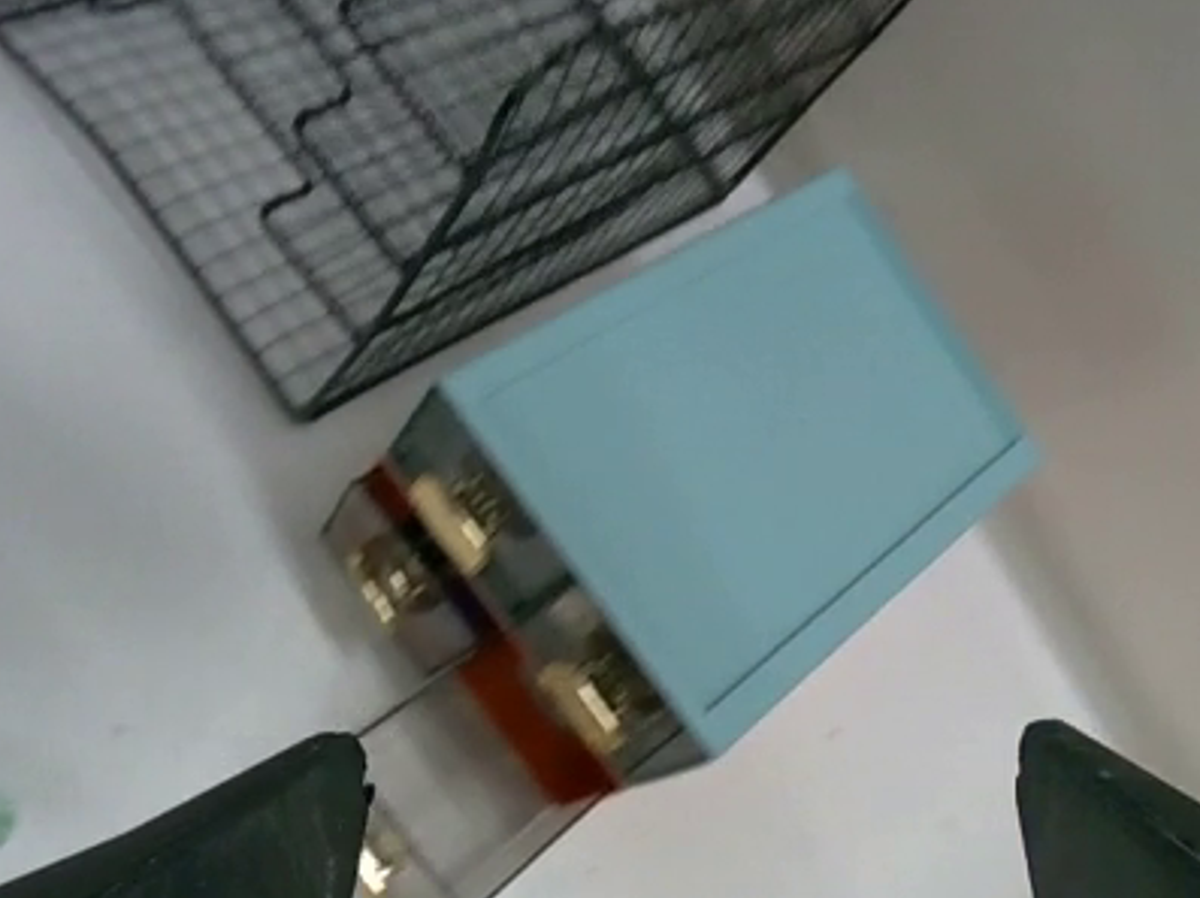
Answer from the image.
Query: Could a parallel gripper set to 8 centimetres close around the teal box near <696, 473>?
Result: No
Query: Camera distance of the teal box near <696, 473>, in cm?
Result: 44.8
